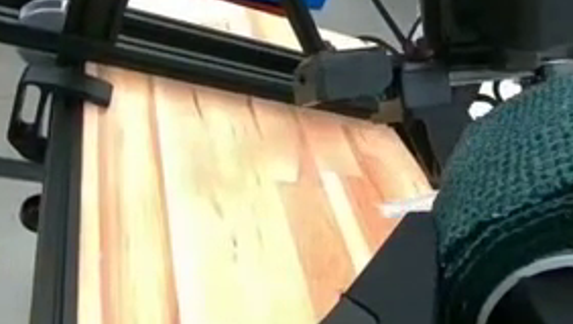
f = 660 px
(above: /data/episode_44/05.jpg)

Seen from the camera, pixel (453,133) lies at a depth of 28.6 cm.
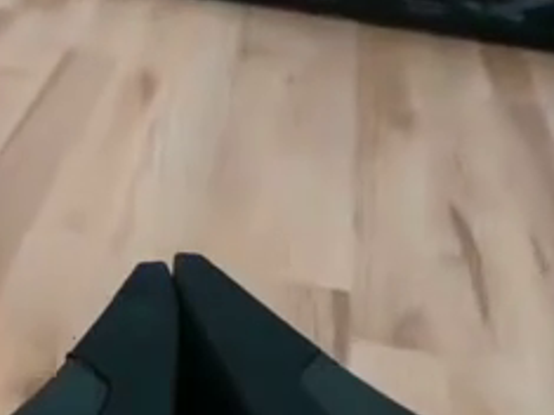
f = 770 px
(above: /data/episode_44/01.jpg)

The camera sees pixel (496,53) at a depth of 68.7 cm.
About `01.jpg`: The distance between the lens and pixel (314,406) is 6.7 cm.
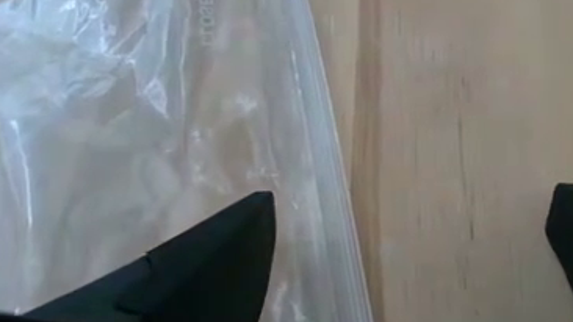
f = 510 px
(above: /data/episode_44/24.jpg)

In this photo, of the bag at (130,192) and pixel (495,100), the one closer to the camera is pixel (495,100).
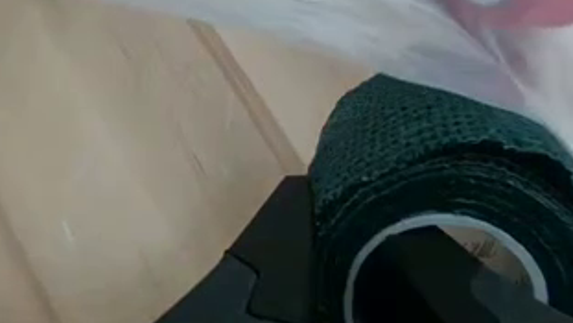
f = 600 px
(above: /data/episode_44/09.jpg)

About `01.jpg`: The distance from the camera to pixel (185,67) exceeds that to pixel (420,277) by 13.2 cm.
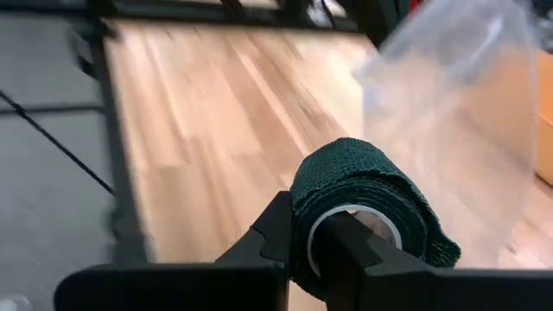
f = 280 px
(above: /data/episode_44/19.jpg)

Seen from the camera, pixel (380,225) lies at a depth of 9.2 cm.
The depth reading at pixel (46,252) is 85.3 cm.
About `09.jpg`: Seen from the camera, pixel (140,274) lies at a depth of 15.6 cm.
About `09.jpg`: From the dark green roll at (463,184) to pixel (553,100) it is 14.8 cm.
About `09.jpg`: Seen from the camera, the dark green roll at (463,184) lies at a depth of 8.4 cm.
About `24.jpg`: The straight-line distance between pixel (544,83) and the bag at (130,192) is 11.2 cm.
